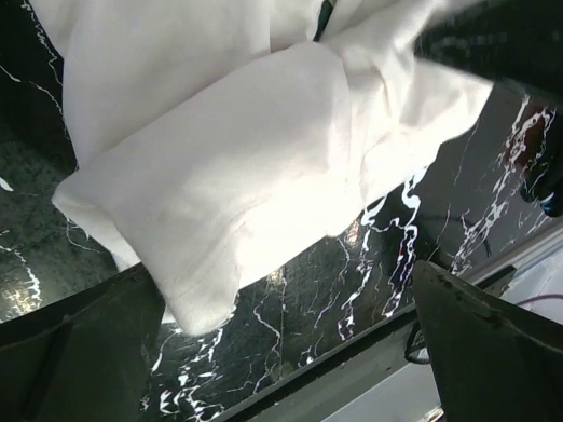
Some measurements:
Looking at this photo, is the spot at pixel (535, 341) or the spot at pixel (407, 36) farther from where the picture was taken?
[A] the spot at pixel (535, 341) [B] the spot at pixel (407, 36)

[B] the spot at pixel (407, 36)

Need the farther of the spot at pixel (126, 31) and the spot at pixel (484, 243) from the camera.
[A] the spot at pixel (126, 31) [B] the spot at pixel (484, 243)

[B] the spot at pixel (484, 243)

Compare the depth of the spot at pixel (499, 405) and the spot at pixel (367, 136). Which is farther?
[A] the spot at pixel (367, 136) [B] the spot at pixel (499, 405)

[A] the spot at pixel (367, 136)

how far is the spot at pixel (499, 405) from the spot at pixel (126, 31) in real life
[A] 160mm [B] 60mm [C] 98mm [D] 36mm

[A] 160mm

